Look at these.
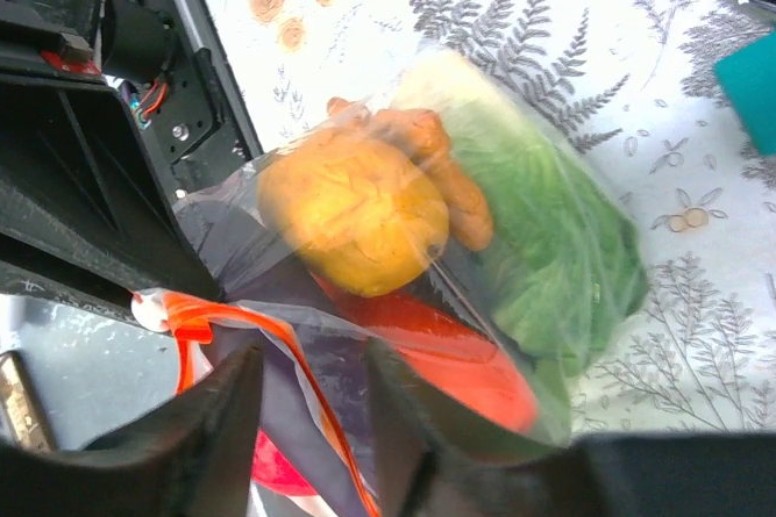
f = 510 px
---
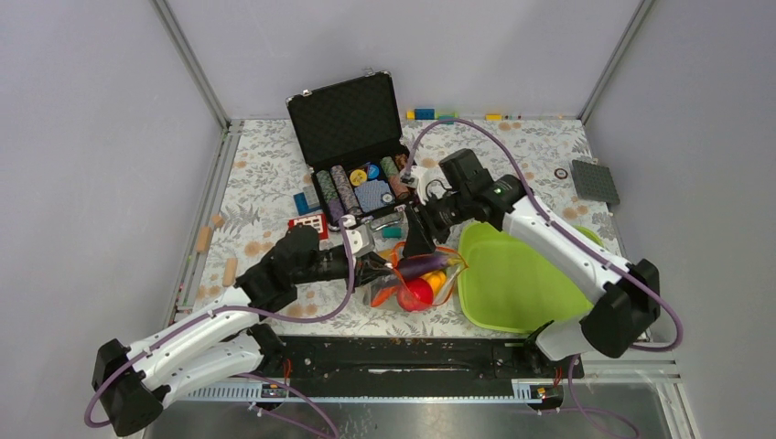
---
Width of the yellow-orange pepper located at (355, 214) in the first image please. About 69 millimeters.
